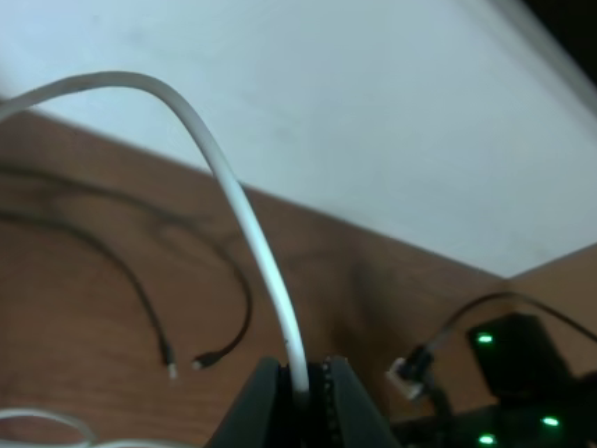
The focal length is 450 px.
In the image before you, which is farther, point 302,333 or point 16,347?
point 302,333

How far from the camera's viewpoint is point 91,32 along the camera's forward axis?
1.347 ft

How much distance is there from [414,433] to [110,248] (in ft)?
1.147

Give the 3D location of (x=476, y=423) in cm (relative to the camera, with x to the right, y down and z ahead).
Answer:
(16.1, 18.0, 40.4)

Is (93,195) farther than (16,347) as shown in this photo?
Yes

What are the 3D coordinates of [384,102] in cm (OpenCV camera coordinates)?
(10.1, -14.3, 52.8)

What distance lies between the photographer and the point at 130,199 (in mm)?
507

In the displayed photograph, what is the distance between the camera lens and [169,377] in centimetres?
44.7

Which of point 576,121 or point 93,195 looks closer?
point 93,195

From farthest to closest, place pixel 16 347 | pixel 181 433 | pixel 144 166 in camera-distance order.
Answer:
pixel 144 166 → pixel 181 433 → pixel 16 347

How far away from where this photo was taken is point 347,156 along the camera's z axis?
61.0 cm

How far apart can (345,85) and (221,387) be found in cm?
35.3

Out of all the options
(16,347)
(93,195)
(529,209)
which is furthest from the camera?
(529,209)

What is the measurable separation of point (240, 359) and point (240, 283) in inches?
3.69

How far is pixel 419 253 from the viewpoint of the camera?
879mm

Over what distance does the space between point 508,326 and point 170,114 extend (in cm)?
41.6

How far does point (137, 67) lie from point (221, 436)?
1.488ft

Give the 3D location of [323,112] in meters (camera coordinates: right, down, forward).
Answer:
(0.030, -0.132, 0.530)

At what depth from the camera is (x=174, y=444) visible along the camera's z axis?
423 millimetres

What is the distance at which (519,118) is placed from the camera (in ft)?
1.906

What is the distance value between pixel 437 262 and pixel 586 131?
375 mm

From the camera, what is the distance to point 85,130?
50.9 cm

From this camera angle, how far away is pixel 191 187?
0.573 meters
